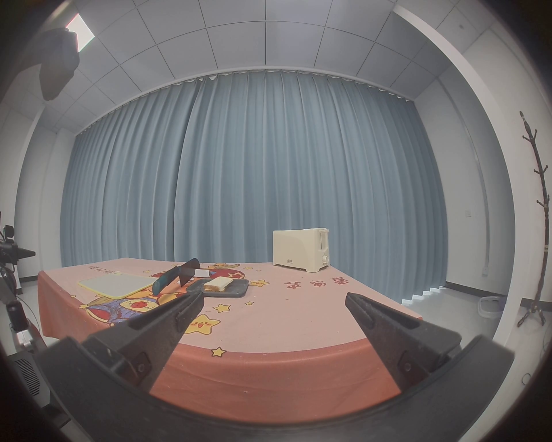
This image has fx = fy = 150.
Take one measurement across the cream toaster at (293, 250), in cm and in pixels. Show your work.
True size: about 23.4 cm
Edges: (273, 250), (328, 250)
Size in pixels = 328 - 273 = 55 px
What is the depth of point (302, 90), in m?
1.311
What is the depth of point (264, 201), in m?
1.228
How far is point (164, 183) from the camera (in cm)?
119.7
